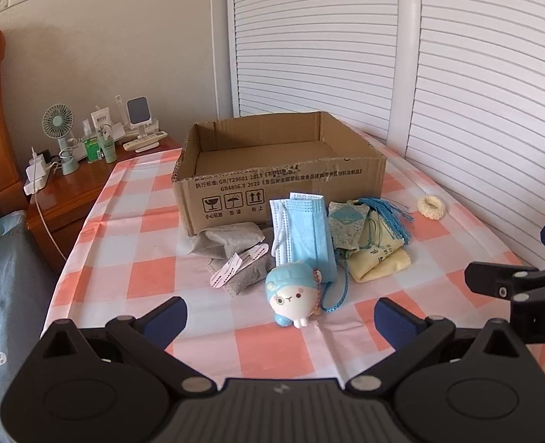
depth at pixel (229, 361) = 21cm
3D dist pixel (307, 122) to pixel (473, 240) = 37cm
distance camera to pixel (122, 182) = 48cm
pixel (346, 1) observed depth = 52cm
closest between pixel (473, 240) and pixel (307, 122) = pixel (473, 240)
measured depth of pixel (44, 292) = 50cm
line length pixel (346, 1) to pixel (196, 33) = 63cm
